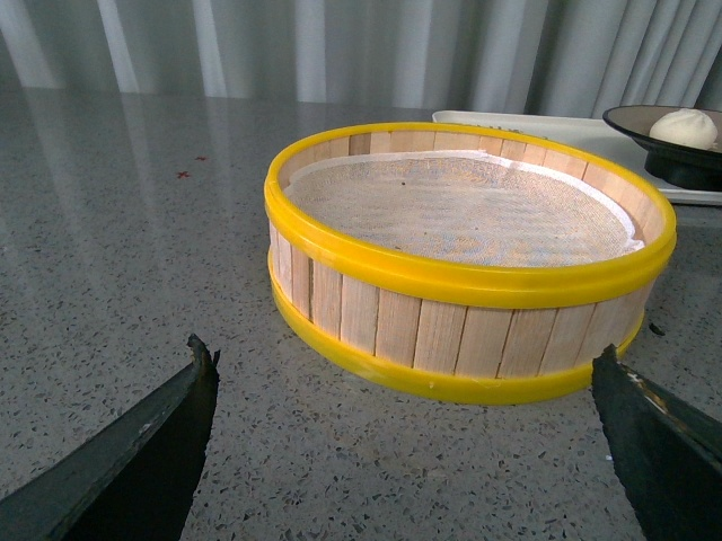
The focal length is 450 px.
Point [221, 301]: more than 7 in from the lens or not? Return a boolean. true
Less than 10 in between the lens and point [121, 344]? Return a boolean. true
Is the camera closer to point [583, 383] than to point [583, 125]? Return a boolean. true
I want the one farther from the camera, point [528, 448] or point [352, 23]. Point [352, 23], it's more distant.
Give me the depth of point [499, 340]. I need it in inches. I'd estimate 7.0 in.
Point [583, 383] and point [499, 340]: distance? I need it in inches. About 2.3 in, straight-line.
